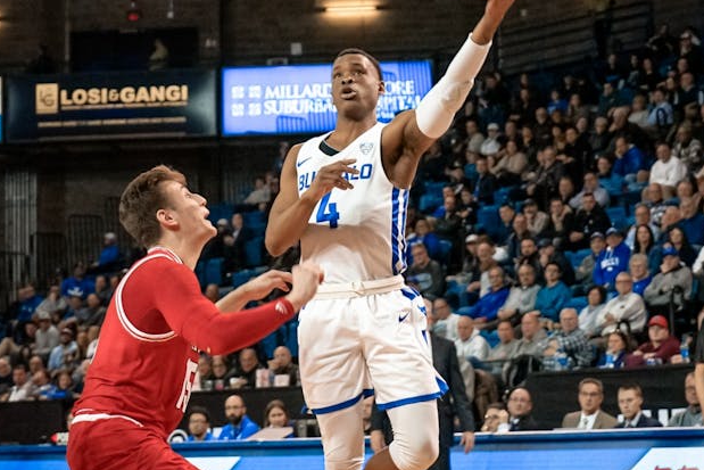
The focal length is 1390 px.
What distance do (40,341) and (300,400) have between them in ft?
26.7

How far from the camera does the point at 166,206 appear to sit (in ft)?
16.8

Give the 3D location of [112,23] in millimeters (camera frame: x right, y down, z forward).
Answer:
(-4878, -4303, 28348)

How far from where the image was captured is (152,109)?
86.9ft

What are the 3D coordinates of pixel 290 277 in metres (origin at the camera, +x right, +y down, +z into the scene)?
(-0.21, 0.14, 4.73)

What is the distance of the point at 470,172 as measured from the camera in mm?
21527

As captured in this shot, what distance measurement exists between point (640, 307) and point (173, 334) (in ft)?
33.1

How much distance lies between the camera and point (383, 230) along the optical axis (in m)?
6.02

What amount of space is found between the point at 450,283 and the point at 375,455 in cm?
1185

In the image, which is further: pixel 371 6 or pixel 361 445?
pixel 371 6

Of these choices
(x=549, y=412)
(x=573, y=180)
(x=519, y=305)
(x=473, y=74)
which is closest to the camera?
(x=473, y=74)

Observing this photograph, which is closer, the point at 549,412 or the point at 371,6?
the point at 549,412

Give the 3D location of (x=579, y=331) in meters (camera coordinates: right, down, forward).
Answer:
(2.32, 0.99, 14.16)

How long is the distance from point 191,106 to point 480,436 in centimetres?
1631

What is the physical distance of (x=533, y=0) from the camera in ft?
89.4

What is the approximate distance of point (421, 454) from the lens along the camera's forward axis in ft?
19.5

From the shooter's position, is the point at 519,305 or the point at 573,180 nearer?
the point at 519,305

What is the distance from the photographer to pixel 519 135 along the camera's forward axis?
21052 millimetres

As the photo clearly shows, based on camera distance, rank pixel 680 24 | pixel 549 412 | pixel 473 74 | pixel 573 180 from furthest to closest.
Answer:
pixel 680 24 > pixel 573 180 > pixel 549 412 > pixel 473 74

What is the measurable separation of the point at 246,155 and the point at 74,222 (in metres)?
3.68

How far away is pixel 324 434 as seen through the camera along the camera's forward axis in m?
6.09

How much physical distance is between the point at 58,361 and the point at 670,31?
39.7 feet

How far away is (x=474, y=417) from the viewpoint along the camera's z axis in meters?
12.9
